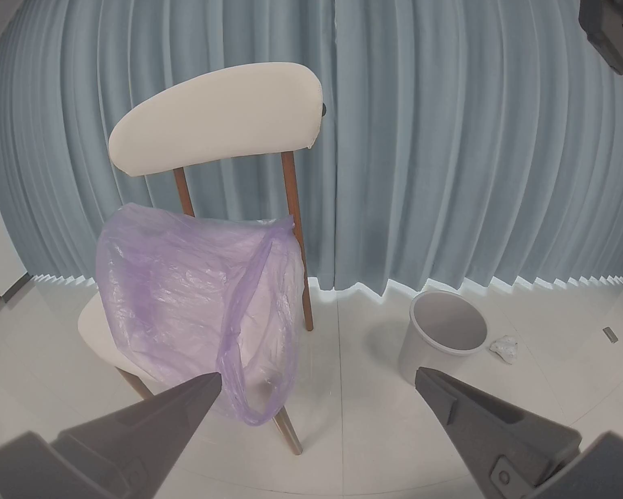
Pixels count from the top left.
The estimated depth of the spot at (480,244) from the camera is 818 mm.
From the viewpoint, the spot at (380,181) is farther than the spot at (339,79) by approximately 197 mm.
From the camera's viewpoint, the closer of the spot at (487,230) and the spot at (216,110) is the spot at (216,110).
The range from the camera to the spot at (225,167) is 683 mm.
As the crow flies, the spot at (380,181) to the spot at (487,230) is 569 mm.
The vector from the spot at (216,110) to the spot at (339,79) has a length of 394 mm.
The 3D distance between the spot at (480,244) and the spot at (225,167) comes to 1129 mm.
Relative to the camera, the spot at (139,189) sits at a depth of 718 mm.
